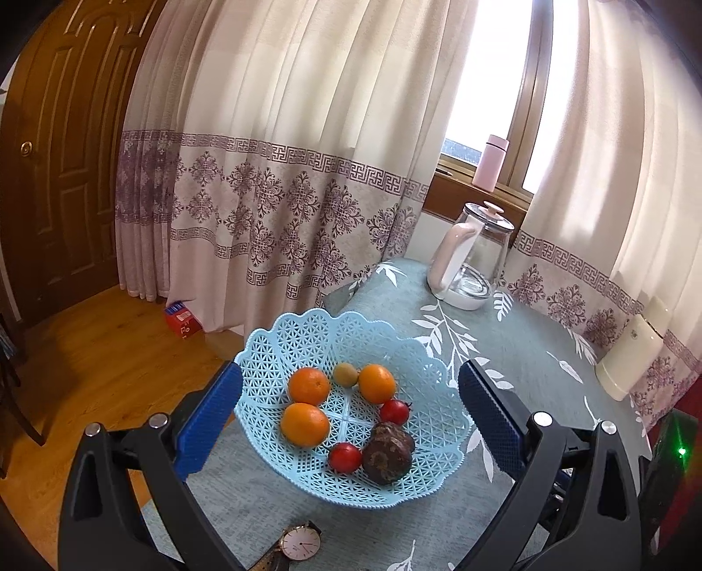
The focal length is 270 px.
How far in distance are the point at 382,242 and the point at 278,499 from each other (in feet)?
2.111

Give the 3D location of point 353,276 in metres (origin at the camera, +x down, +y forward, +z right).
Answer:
(-0.034, 0.773, 0.016)

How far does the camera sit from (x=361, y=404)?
26.6 cm

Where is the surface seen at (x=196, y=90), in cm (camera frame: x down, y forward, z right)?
(-75.8, 70.5, -58.3)

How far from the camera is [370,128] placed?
0.605 meters

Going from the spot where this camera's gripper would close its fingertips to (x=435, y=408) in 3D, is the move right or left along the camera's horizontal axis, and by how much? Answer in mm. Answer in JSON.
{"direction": "right", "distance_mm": 91}

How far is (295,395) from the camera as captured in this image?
23.0cm

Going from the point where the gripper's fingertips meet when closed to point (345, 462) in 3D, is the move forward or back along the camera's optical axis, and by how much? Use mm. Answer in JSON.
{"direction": "forward", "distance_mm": 54}

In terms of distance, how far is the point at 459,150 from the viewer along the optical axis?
74.5 centimetres

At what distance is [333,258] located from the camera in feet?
2.576

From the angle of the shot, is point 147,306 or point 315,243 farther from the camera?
point 147,306

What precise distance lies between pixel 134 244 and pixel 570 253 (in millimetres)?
1740

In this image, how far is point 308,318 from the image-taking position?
0.290m

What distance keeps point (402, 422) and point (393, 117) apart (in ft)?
2.154

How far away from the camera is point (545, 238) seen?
557 mm

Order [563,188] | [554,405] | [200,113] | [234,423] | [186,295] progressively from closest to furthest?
1. [234,423]
2. [554,405]
3. [563,188]
4. [200,113]
5. [186,295]

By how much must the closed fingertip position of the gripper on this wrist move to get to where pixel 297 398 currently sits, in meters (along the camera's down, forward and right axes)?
(0.065, 0.099, -0.046)

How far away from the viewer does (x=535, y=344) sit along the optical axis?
452 millimetres

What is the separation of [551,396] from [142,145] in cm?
159.1

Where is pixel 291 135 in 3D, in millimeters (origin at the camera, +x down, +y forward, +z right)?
(-423, 654, -156)

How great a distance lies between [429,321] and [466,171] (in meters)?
0.551

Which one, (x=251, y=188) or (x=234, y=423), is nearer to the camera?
(x=234, y=423)

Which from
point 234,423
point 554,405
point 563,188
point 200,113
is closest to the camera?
point 234,423

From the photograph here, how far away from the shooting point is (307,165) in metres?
0.695

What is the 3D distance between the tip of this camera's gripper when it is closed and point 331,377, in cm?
17.2

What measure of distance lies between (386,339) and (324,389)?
105 mm

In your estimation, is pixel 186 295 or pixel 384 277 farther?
pixel 186 295
